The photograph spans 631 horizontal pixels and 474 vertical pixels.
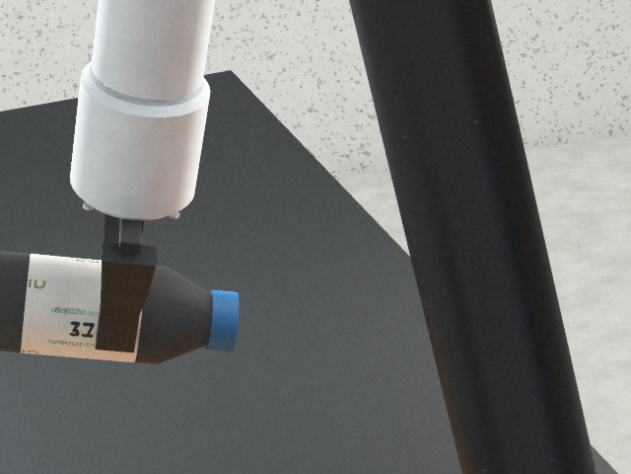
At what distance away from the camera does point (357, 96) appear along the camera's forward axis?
398.0cm

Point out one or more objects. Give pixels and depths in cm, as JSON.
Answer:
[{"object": "bottle", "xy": [70, 304], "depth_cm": 78.5}]

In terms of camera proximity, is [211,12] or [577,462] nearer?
[577,462]

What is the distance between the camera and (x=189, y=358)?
4.015 feet

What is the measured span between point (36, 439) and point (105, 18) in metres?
0.486

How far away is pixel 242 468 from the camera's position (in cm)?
103.6

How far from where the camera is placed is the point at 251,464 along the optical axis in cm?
103.9

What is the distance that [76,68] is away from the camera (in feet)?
12.839

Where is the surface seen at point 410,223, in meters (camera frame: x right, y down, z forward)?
(0.034, -0.005, 0.578)

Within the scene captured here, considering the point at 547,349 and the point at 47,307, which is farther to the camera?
the point at 47,307

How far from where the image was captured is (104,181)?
739 mm

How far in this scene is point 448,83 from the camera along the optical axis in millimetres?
555

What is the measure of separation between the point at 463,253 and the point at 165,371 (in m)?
0.666

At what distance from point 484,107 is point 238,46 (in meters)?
3.398

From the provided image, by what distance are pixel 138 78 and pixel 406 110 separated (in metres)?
0.188

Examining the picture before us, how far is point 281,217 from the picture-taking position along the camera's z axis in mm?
1528

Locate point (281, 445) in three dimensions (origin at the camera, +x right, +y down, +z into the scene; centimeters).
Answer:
(-2.2, 13.6, 106.0)

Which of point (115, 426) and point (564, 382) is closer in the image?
point (564, 382)
